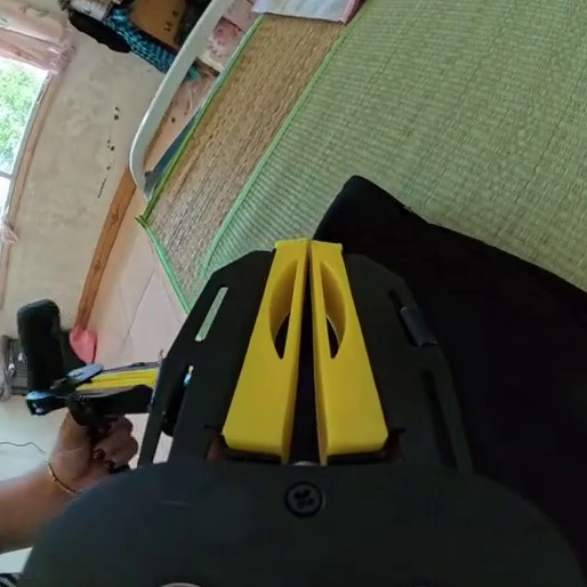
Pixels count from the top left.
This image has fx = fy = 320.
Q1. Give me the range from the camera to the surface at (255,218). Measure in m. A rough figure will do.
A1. About 0.44m

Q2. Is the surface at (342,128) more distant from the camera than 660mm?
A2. No

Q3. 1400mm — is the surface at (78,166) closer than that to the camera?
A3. No

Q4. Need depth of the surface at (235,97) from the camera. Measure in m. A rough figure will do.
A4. About 0.55m

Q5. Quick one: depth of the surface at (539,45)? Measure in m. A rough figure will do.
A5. About 0.20m

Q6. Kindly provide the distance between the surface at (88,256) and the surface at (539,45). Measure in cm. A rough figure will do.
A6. About 381cm

